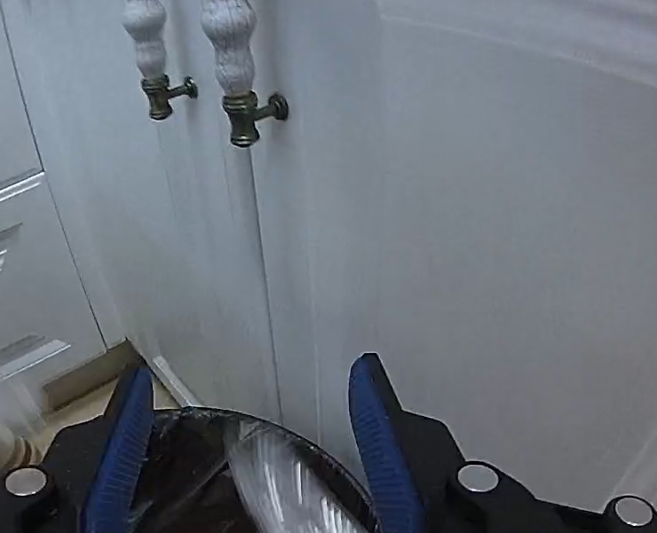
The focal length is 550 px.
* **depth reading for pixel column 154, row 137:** 376 mm
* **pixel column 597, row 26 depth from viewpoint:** 129 mm
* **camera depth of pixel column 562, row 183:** 163 mm
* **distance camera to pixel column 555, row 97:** 150 mm
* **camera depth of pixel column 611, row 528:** 71 mm
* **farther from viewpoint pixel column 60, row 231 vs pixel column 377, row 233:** pixel column 60, row 231
